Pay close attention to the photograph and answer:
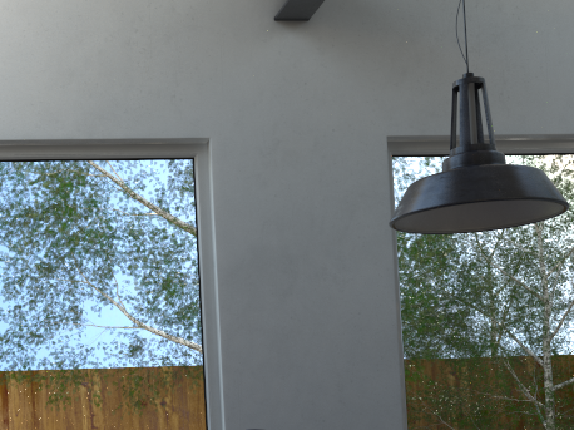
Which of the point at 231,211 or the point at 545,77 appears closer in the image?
the point at 231,211

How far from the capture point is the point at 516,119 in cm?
469

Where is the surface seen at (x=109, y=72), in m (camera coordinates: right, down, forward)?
(-0.66, -0.54, 4.26)

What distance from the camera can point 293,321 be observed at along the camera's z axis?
4266 mm

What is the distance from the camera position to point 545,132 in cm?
471

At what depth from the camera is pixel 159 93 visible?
430cm

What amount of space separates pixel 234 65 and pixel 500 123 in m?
1.07

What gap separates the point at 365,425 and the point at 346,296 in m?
0.50

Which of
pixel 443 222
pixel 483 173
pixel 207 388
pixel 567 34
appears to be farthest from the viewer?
pixel 567 34

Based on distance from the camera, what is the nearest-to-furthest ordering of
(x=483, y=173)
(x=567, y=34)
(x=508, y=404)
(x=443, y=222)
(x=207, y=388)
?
1. (x=483, y=173)
2. (x=443, y=222)
3. (x=207, y=388)
4. (x=508, y=404)
5. (x=567, y=34)

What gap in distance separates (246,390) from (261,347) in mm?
173

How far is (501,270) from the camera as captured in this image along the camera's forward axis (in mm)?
4630

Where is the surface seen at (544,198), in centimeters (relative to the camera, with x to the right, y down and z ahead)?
(60, -3, 282)

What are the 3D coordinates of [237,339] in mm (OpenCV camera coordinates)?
(-178, 463, 4190)

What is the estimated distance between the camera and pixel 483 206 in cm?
317

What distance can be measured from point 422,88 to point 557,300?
0.99m

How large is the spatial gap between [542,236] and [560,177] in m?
0.25

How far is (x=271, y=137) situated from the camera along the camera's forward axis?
4392 millimetres

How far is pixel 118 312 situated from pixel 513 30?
1923mm

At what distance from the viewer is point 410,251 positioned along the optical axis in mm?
4538

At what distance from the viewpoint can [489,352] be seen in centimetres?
454

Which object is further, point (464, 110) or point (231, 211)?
point (231, 211)
